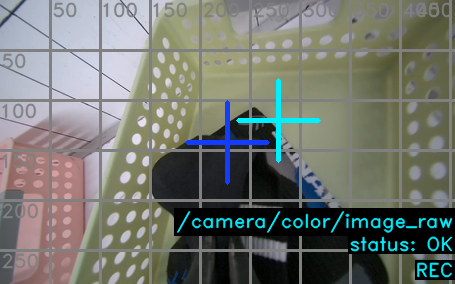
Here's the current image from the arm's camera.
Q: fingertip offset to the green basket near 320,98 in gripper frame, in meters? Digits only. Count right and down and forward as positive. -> (+0.095, -0.054, +0.094)
